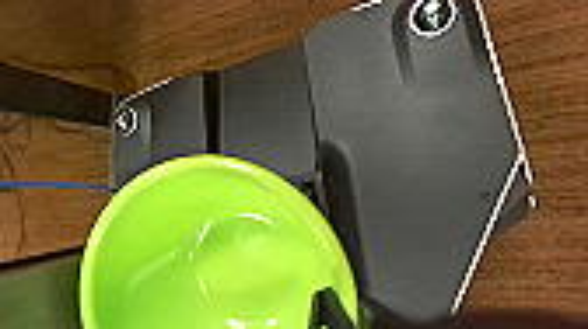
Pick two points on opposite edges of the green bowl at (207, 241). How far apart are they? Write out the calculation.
Real size ≈ 11.9 cm
Endpoints: (89, 241), (337, 241)
Size in pixels = 337 - 89 = 248 px
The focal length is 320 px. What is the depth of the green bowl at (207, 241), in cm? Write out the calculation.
Depth = focal length × real size / size in pixels = 320 × 11.9 / 248 = 15.4 cm
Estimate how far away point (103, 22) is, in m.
0.960
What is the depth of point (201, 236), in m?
0.171
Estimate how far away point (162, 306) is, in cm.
16.0
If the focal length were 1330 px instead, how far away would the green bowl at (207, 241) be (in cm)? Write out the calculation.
Depth = focal length × real size / size in pixels = 1330 × 11.9 / 248 = 63.8 cm
